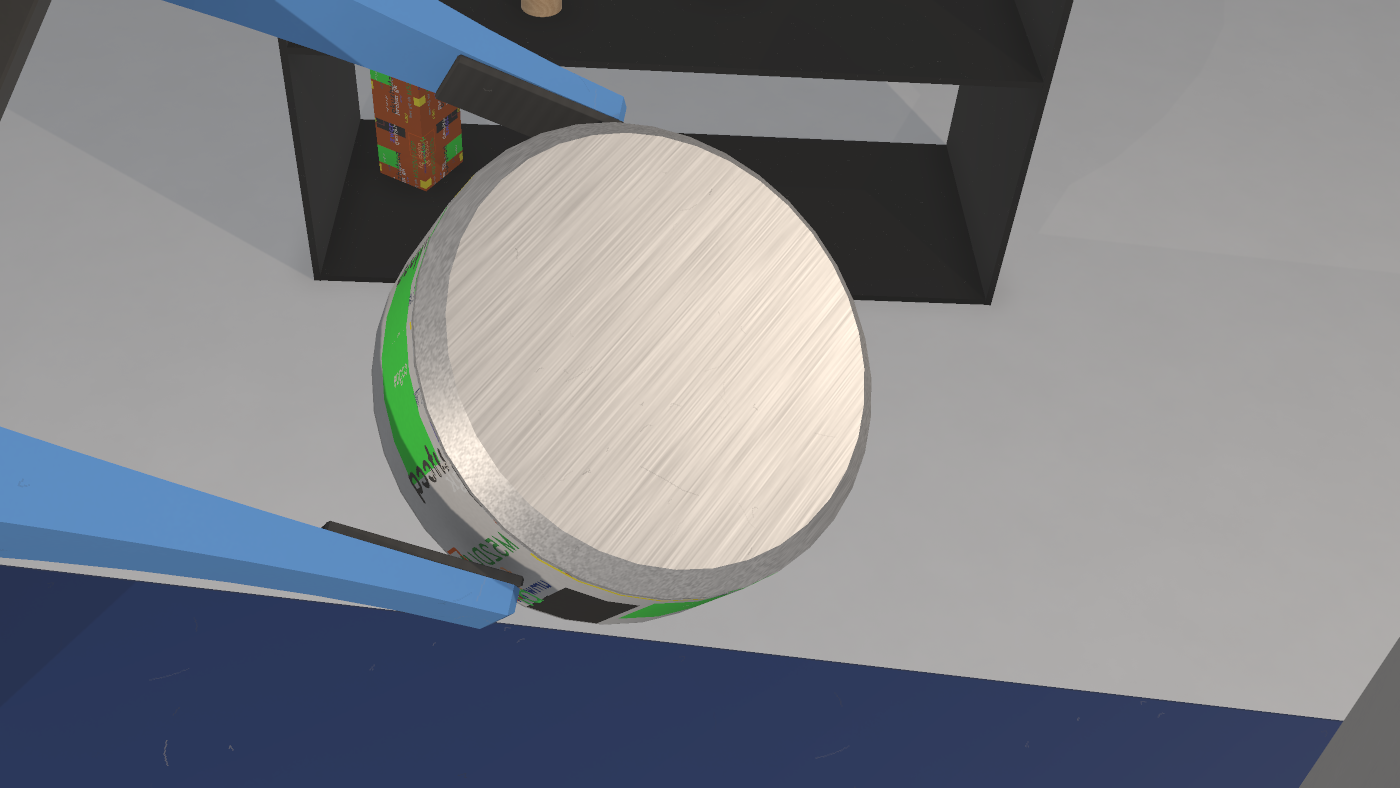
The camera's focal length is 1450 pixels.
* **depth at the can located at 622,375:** 0.24 meters
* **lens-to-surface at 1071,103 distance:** 1.91 meters
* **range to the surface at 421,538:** 1.31 meters
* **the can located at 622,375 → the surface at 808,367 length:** 0.04 meters
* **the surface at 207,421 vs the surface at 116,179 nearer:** The surface at 207,421
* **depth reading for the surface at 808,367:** 0.25 meters
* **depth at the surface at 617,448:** 0.23 meters
